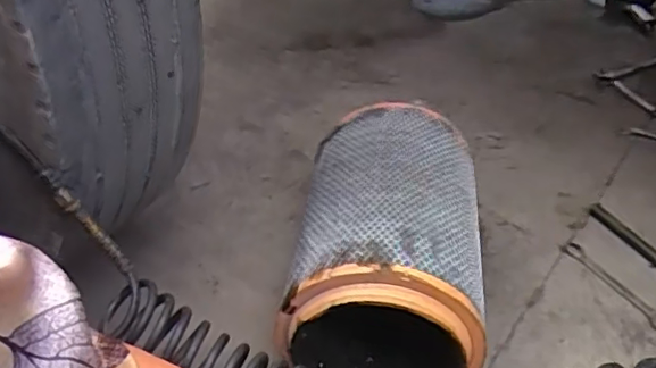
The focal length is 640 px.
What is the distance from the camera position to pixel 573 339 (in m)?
1.036

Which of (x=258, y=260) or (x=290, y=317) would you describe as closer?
(x=290, y=317)

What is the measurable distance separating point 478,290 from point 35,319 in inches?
25.72

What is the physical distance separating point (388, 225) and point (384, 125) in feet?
0.794

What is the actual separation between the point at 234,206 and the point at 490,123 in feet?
2.192

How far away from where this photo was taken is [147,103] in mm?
782

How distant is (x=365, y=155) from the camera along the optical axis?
992 mm

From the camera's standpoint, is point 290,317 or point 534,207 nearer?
point 290,317

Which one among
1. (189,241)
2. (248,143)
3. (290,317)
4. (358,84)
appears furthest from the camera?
(358,84)

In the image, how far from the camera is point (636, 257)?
1.163 meters

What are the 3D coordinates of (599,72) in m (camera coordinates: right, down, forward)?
(0.725, -0.298, 1.754)

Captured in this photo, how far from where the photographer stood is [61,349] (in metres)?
0.298

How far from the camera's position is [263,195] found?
1.404 meters

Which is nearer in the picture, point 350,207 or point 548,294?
point 350,207

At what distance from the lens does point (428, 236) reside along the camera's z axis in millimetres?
847

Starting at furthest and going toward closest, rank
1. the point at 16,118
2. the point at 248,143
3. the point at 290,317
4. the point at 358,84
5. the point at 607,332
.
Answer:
the point at 358,84, the point at 248,143, the point at 607,332, the point at 290,317, the point at 16,118

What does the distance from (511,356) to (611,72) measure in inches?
39.59

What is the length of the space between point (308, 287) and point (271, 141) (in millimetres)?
787

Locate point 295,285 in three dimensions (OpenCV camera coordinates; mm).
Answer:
(-43, 133, 834)

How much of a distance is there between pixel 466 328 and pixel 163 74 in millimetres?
491

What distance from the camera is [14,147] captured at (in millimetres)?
713

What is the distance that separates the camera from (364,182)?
937mm

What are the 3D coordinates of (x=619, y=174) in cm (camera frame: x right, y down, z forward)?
(60.7, -2.0, 136.7)
